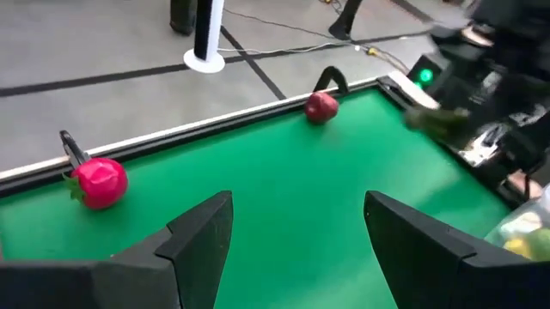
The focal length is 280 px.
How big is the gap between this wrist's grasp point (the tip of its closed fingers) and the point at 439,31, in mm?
315

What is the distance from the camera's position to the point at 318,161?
0.567 metres

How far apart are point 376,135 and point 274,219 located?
36.2 centimetres

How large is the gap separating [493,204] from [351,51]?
2.617 m

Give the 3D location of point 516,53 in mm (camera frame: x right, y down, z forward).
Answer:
(223, -96, 256)

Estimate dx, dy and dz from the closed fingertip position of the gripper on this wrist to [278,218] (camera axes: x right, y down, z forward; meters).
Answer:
(-0.007, 0.083, 0.352)

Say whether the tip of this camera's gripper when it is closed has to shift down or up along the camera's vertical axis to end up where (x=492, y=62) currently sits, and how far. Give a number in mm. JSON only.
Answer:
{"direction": "up", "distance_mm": 112}

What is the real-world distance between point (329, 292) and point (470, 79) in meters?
0.329

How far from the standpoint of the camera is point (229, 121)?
1.820 ft

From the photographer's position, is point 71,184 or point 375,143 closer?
point 71,184

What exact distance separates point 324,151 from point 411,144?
253 millimetres

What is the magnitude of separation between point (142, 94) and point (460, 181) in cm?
174.7

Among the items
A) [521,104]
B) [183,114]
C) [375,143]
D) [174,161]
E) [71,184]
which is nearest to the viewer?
[521,104]

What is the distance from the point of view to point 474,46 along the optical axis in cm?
28.7

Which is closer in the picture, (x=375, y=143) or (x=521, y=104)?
(x=521, y=104)

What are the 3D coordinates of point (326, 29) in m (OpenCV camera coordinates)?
(0.561, -1.425, 3.100)

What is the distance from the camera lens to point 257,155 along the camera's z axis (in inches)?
21.03

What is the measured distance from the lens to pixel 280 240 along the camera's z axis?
0.438 metres

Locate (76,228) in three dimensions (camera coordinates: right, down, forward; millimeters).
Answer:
(-269, 97, 370)

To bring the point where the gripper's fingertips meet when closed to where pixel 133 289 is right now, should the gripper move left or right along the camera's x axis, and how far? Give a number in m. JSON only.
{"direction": "left", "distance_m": 0.033}

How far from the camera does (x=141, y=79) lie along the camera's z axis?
183.7 centimetres

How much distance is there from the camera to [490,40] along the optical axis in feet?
0.899

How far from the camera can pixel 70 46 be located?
6.067ft

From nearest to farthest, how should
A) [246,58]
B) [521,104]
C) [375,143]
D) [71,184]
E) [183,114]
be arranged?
[521,104] < [71,184] < [375,143] < [183,114] < [246,58]

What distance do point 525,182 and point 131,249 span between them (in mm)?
854

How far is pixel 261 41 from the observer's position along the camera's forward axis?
254.3 cm

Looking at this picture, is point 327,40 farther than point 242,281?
Yes
